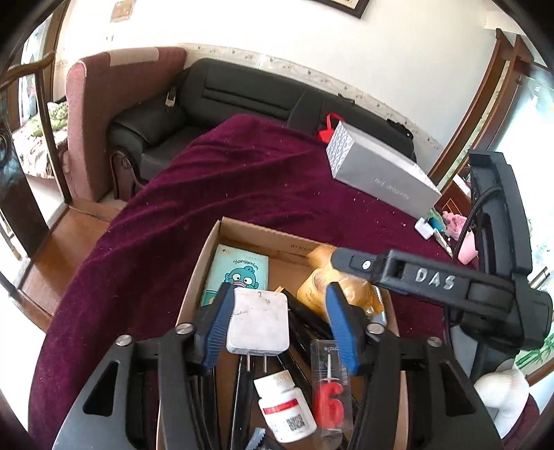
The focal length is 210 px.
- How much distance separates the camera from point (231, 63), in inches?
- 42.5 in
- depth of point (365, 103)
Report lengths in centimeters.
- 128.3 cm
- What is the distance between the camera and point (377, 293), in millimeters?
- 210 mm
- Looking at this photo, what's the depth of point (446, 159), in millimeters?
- 1214 mm
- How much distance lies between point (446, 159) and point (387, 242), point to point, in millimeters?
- 1565 mm
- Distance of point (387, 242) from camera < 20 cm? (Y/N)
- N
